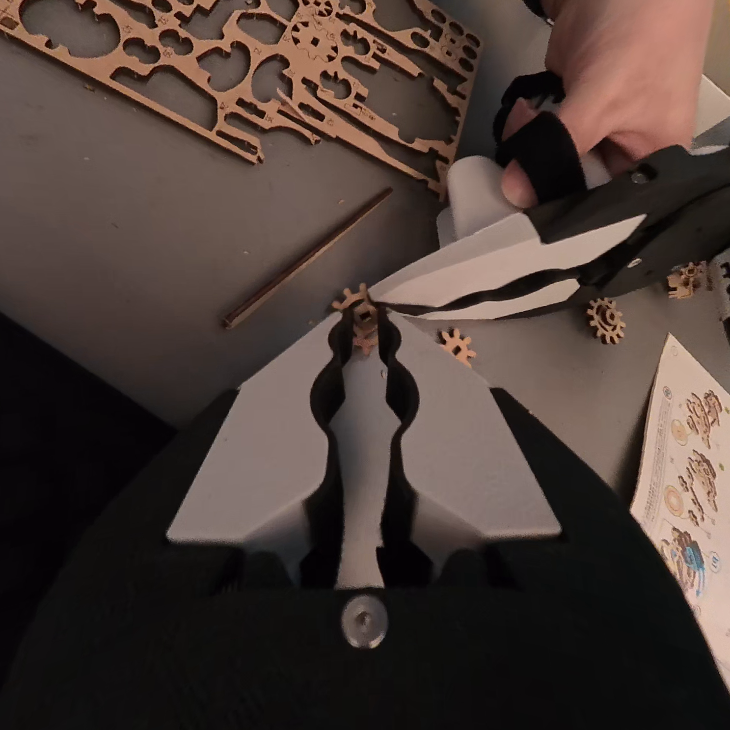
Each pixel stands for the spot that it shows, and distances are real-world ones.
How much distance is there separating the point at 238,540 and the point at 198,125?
0.512 feet

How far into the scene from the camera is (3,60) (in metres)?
0.135

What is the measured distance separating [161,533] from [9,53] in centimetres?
18.0

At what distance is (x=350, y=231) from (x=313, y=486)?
0.133m

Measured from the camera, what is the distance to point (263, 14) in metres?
0.177

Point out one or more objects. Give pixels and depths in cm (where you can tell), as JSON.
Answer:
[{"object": "small wooden gear", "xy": [361, 320]}, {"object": "instruction leaflet", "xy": [716, 512], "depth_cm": 22.2}, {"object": "thin stick", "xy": [308, 256], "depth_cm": 15.9}, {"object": "punched-out wooden sheet", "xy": [231, 27], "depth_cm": 16.8}, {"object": "grey table", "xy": [104, 205], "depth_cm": 13.9}]

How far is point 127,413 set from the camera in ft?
0.387

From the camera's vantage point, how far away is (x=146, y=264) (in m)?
0.141

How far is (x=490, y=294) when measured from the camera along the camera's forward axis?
16.6 cm

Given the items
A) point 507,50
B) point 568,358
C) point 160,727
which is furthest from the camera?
point 507,50

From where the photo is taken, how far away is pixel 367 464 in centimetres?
15.9

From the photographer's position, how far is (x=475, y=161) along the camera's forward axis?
0.162 m

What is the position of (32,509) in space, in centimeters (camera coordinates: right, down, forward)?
(-8.3, 3.5, 10.2)

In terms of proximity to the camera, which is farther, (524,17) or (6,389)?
(524,17)

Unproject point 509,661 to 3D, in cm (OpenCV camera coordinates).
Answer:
(1.7, 3.5, 4.8)

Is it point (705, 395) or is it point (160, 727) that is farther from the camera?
point (705, 395)

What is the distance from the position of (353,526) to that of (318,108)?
18.2 centimetres

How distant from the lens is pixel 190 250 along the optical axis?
14.8 cm
